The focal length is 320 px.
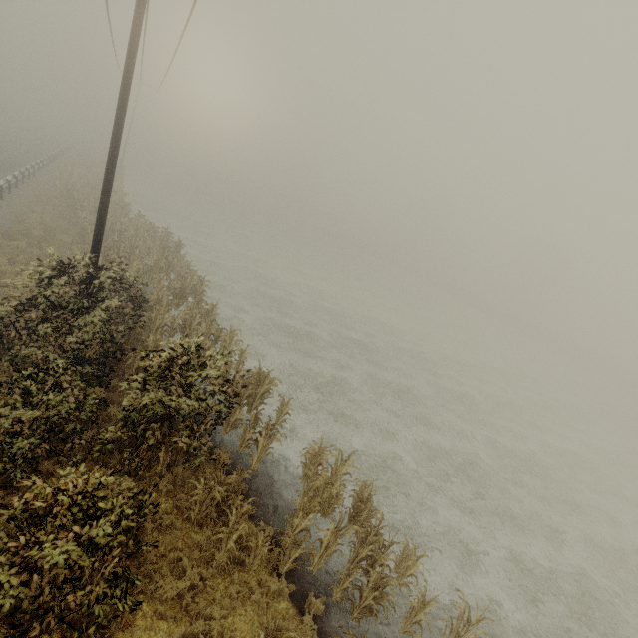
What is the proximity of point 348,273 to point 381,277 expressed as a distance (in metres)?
9.93

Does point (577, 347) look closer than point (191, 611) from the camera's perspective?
No

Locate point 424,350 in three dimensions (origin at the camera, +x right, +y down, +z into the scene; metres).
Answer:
(8.79, 2.62, 26.66)

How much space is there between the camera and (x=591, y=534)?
13.3 m

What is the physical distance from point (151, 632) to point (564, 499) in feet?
56.8

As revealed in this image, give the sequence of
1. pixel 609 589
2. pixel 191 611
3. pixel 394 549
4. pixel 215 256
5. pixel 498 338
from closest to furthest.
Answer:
pixel 191 611 → pixel 394 549 → pixel 609 589 → pixel 215 256 → pixel 498 338

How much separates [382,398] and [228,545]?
11.4 meters

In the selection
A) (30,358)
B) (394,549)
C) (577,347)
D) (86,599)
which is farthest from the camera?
(577,347)

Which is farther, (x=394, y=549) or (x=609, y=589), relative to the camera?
(x=609, y=589)

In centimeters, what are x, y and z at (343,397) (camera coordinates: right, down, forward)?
(119, 382, 1558)

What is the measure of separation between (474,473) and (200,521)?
11769 mm

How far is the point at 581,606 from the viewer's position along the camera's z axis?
995cm

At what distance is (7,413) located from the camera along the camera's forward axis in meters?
6.55

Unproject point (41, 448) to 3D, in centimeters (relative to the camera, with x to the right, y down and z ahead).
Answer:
(-627, 291, 720)

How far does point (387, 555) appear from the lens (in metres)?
7.73

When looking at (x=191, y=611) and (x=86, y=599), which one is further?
(x=191, y=611)

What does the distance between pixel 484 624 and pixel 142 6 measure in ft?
59.4

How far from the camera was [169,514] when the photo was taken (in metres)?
7.70

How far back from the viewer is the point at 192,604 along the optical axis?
6.17 m

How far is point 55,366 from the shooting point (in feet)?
24.7

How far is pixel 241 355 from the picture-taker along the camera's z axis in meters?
13.6
